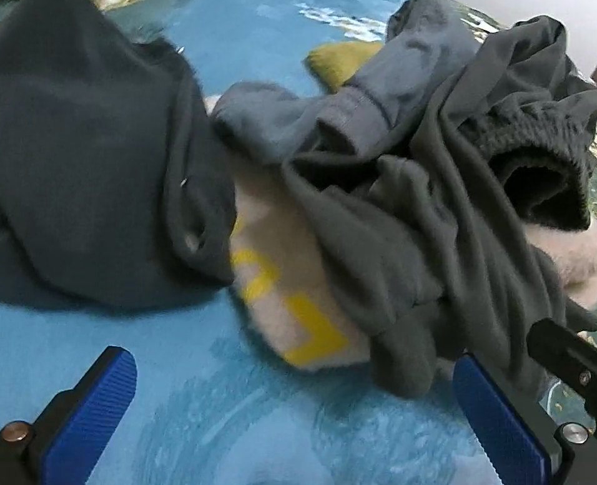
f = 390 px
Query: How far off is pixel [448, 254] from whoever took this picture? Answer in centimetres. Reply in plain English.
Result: Around 21.0 centimetres.
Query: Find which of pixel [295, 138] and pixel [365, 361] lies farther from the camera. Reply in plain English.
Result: Farther: pixel [295, 138]
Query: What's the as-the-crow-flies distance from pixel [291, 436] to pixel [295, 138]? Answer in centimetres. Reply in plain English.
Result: Around 23.2 centimetres, point to point.
